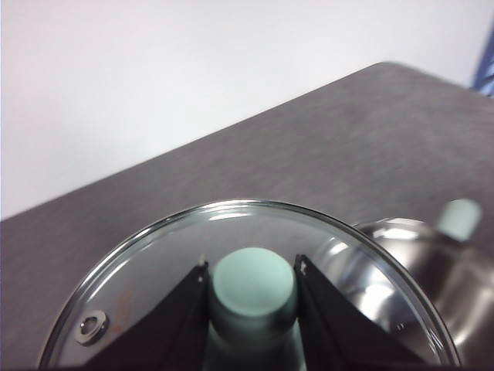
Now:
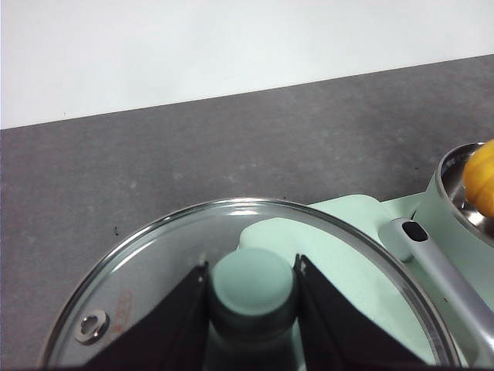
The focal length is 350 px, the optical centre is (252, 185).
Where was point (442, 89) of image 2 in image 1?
[310, 126]
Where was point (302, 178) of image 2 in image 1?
hidden
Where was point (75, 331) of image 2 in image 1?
moved
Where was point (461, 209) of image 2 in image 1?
hidden
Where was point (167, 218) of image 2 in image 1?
moved
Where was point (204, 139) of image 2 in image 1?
[43, 264]
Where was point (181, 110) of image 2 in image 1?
[9, 228]
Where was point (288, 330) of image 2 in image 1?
on the gripper
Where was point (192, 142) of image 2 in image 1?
[26, 274]
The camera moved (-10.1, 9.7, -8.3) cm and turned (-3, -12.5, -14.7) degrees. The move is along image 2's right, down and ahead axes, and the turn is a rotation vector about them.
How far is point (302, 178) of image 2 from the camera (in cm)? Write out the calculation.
Same point in image 1: hidden, so can't triangulate
Depth ≈ 53.6 cm
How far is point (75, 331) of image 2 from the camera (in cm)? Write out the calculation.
Same point in image 1: it moved, so can't triangulate
Depth ≈ 14.1 cm
